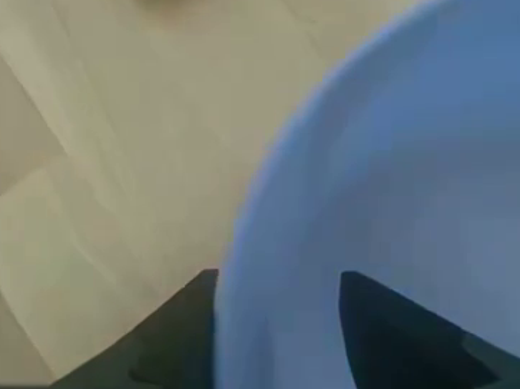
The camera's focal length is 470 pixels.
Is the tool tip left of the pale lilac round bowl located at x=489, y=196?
Yes.
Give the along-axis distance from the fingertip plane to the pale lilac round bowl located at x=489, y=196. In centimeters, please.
4.7
